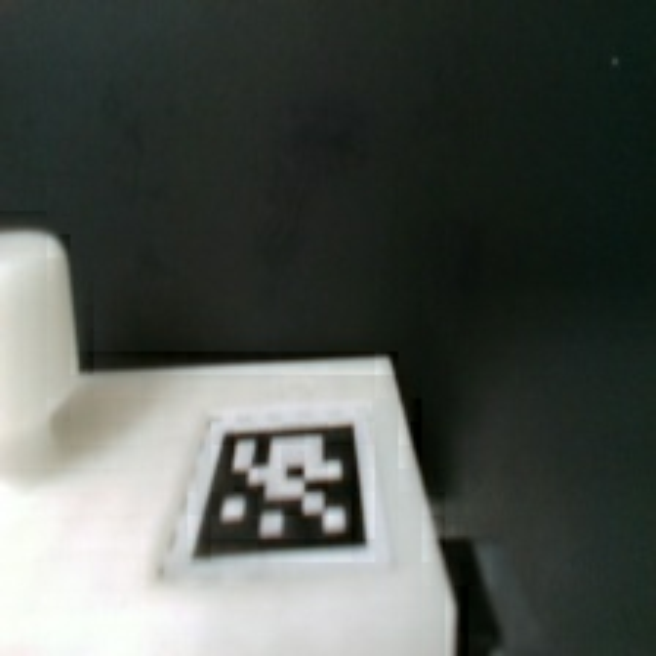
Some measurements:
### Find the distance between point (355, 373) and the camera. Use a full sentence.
The range from the camera to point (355, 373) is 0.084 meters.

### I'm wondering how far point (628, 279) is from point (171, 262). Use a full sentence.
Point (628, 279) lies at a distance from point (171, 262) of about 0.087 meters.

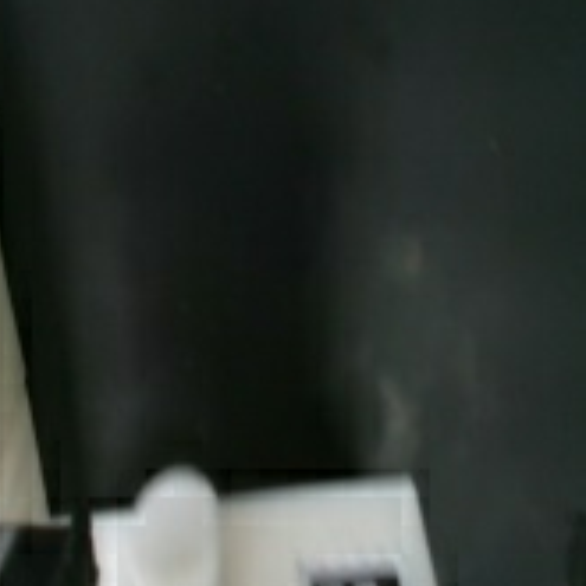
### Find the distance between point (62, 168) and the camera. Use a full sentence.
The range from the camera to point (62, 168) is 0.168 meters.

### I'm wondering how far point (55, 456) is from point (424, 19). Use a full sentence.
Point (55, 456) lies at a distance from point (424, 19) of about 0.147 meters.

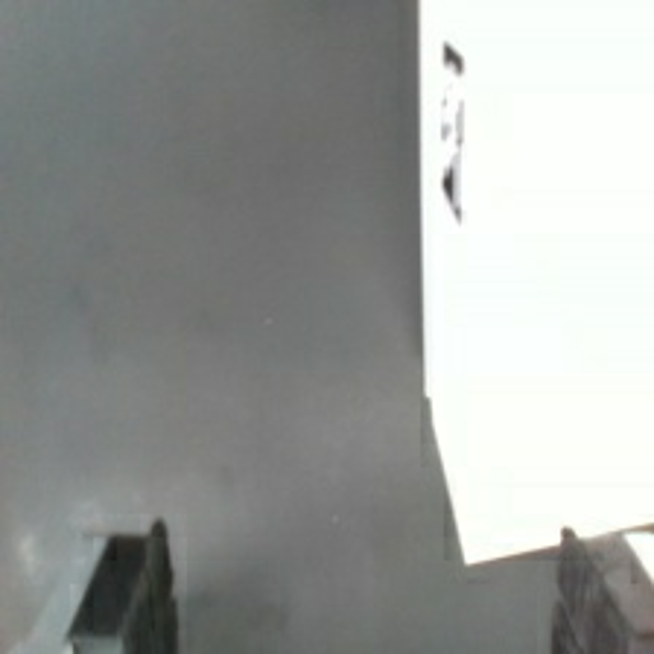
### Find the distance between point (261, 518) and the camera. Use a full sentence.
The range from the camera to point (261, 518) is 0.154 meters.

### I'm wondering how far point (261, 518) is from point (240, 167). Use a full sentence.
Point (261, 518) lies at a distance from point (240, 167) of about 0.067 meters.

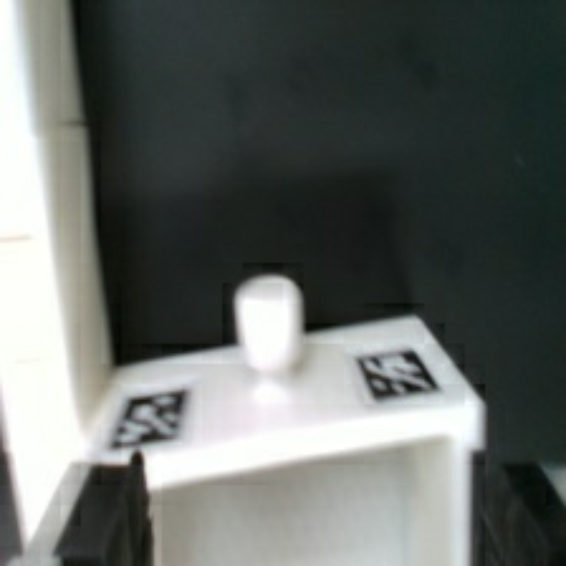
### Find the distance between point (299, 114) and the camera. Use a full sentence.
The range from the camera to point (299, 114) is 0.139 meters.

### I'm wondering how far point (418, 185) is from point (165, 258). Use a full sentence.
Point (418, 185) lies at a distance from point (165, 258) of about 0.092 meters.

